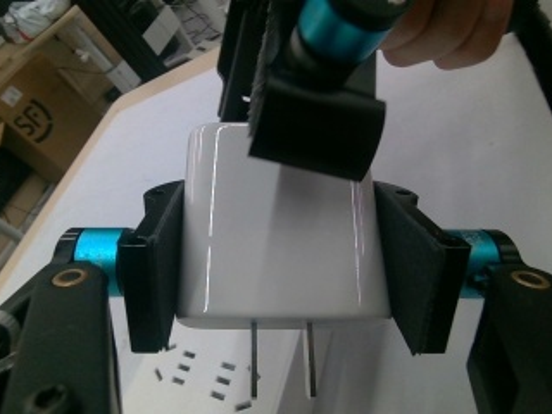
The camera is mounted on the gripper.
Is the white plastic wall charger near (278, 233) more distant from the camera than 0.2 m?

No

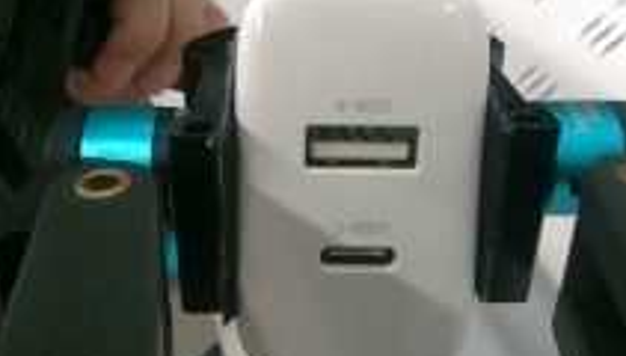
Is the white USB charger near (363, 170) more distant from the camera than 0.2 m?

No

